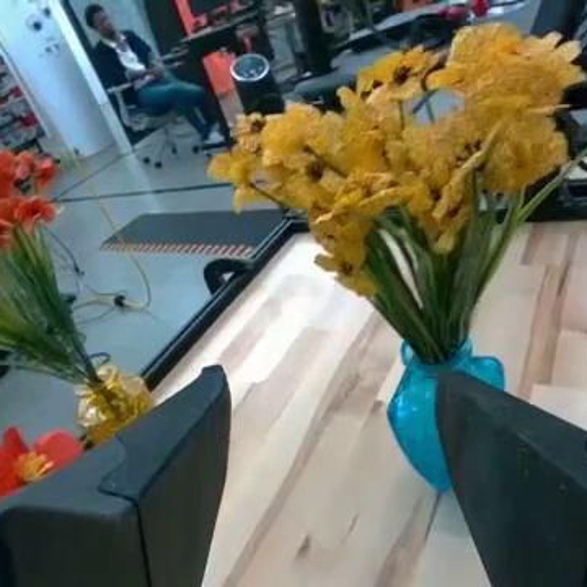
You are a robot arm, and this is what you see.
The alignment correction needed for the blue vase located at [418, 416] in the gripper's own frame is 7.7 cm right and 13.9 cm down.
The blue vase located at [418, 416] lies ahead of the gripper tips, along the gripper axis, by 20.8 cm.
